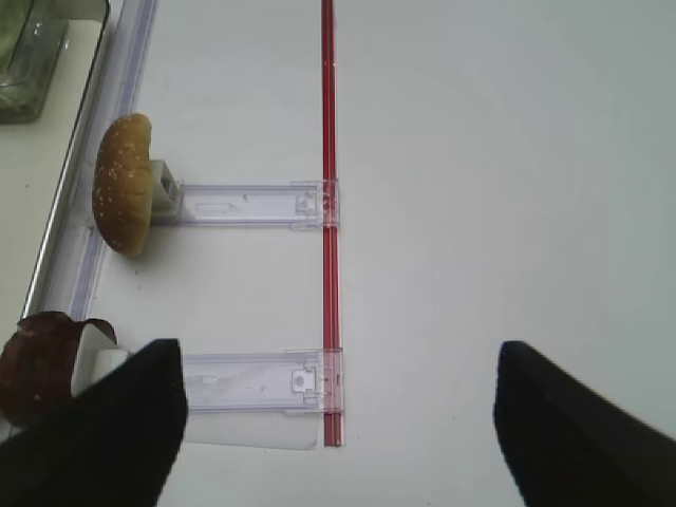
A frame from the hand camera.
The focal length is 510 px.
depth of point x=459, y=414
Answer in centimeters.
31.6
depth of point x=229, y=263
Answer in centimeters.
35.9
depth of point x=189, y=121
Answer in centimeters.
41.6
